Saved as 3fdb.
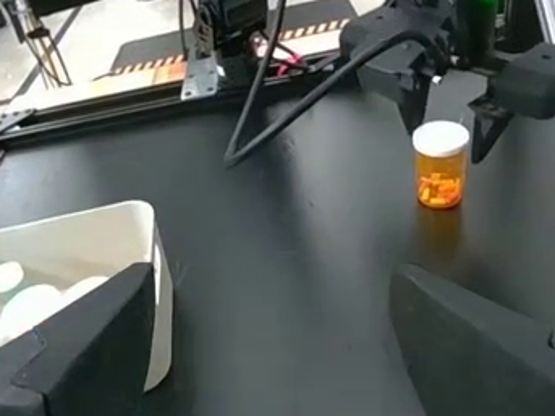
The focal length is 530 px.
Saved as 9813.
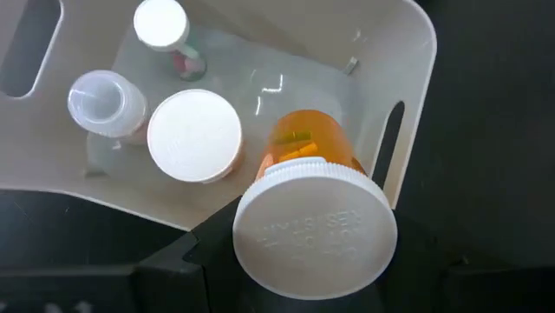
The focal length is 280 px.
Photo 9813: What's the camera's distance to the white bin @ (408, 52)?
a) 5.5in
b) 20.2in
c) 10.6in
a) 5.5in
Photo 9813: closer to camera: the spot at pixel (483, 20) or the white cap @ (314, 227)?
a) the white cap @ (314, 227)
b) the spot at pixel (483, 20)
a) the white cap @ (314, 227)
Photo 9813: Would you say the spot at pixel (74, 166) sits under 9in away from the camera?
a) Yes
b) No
a) Yes
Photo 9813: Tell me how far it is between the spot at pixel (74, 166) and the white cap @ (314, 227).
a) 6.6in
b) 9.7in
a) 6.6in
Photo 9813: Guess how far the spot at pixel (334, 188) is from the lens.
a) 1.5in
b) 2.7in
b) 2.7in
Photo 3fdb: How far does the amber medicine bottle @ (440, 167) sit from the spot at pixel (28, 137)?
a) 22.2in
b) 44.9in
a) 22.2in
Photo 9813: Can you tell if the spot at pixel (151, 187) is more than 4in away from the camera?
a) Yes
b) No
a) Yes
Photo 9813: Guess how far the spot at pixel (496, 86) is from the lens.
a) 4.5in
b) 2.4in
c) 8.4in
c) 8.4in
